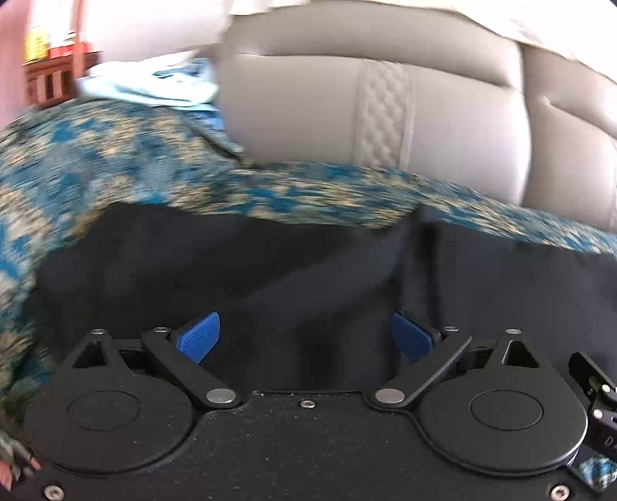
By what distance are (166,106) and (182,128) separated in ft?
0.232

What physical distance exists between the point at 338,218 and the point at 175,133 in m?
0.324

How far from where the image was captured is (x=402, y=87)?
46.8 cm

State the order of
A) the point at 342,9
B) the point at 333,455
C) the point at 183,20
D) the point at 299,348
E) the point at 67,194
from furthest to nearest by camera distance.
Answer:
1. the point at 183,20
2. the point at 342,9
3. the point at 67,194
4. the point at 299,348
5. the point at 333,455

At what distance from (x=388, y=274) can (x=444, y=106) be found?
1.396 feet

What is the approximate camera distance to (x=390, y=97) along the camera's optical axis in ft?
1.552

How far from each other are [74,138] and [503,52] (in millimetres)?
832

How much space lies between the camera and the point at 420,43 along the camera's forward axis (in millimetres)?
459

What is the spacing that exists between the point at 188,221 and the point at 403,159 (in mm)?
405

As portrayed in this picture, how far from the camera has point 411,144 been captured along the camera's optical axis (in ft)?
1.604

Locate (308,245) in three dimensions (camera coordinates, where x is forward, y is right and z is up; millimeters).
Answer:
(231, 0, -2)

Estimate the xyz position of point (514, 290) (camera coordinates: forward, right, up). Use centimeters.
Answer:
(20.2, 17.9, -4.2)

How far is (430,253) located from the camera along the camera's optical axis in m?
0.236

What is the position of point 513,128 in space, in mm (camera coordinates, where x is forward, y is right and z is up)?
(462, 435, 244)

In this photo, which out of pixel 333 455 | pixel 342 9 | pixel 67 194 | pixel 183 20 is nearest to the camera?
pixel 333 455

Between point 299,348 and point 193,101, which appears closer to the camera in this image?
point 299,348

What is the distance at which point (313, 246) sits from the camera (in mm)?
231

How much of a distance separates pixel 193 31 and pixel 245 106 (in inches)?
18.92

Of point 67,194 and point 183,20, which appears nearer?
point 67,194

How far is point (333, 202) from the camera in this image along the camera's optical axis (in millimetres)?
368

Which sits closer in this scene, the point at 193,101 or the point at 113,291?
the point at 113,291

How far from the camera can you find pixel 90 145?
286mm

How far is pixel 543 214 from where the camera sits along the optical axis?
0.417 m
